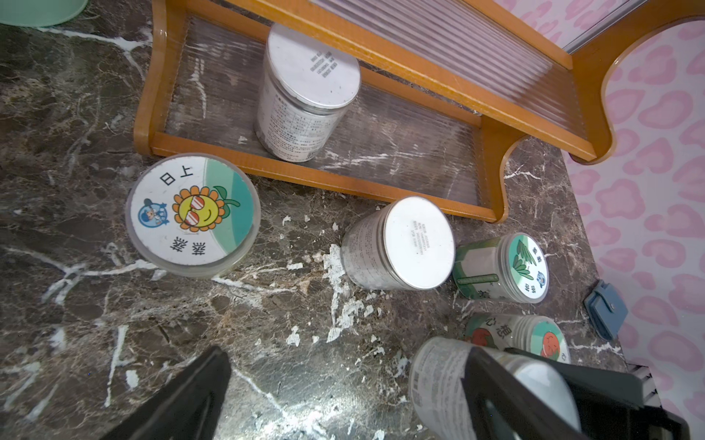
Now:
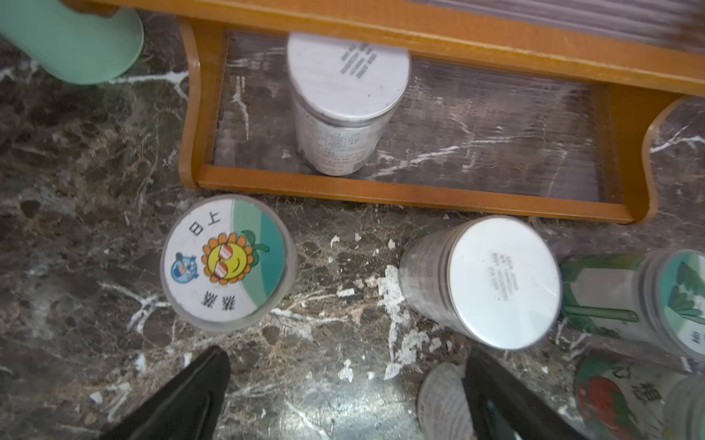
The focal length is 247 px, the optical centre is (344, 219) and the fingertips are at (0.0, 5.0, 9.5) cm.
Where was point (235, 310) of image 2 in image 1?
[205, 255]
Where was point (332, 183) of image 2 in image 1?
[288, 167]
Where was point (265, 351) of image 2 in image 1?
[213, 321]
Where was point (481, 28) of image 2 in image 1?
[409, 60]
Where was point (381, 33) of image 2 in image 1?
[349, 45]
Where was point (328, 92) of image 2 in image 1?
[300, 81]
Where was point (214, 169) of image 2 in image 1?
[171, 138]
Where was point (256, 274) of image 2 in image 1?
[227, 225]
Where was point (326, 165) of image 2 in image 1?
[284, 149]
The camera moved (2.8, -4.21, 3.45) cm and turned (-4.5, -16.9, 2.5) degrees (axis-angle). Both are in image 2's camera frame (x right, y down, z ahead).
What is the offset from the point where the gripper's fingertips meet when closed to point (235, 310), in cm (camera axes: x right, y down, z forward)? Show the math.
Same point in image 1: (205, 255)
Lens distortion: small
Corrected for the turn = (205, 255) rotated by (4.5, 16.9, -2.5) degrees = (291, 236)
Shift in y = 236 - 310 = -74 px
Pixels from centre = 236 - 219 = 17 px
Depth = (focal length * move down - pixels from centre * move ahead) / shift = (247 * (-4.21) - 17 * 3.45) / (-74) = (-1039.87 - 58.65) / (-74) = -1098.52 / (-74) = 14.8 cm
Right of the camera ≈ -6.6 cm
Down from the camera ≈ 5.1 cm
Offset = (right, down, depth) - fingertips = (-6.6, 5.1, 14.8) - (0.0, 5.0, 9.5) = (-6.6, 0.1, 5.3) cm
If I closed now, would that point be between the fingertips? no
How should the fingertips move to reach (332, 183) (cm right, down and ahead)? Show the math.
Same point in image 1: (288, 167)
Lens distortion: small
Corrected for the turn = (288, 167) rotated by (4.5, 16.9, -2.5) degrees = (359, 149)
Shift in y = 149 - 183 = -34 px
Pixels from centre = 149 - 219 = -70 px
Depth = (focal length * move down - pixels from centre * move ahead) / shift = (247 * (-4.21) - (-70) * 3.45) / (-34) = (-1039.87 - (-241.5)) / (-34) = -798.37 / (-34) = 23.5 cm
Right of the camera ≈ -1.2 cm
Down from the camera ≈ -3.2 cm
Offset = (right, down, depth) - fingertips = (-1.2, -3.2, 23.5) - (0.0, 5.0, 9.5) = (-1.2, -8.2, 14.0) cm
If I closed now, would that point be between the fingertips? no
